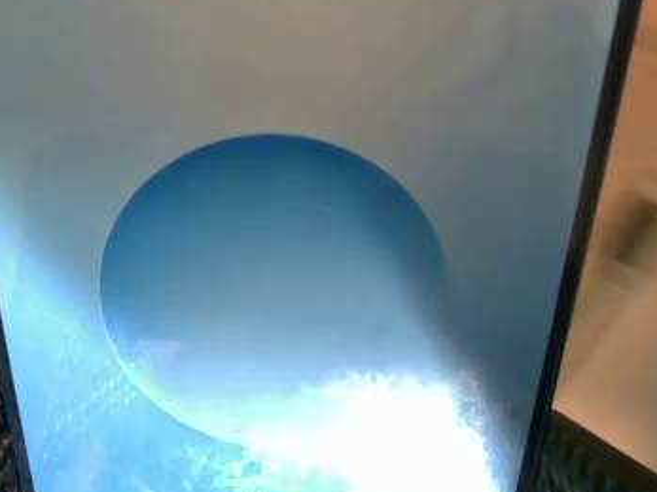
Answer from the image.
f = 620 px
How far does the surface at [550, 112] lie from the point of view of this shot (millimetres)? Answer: 67 millimetres
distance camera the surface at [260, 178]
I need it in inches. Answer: 2.7 inches
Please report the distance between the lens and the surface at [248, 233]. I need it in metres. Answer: 0.072 metres
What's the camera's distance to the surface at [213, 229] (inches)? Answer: 2.8 inches
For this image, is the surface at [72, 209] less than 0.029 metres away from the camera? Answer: Nope
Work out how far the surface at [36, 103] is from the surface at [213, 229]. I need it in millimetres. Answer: 24 millimetres
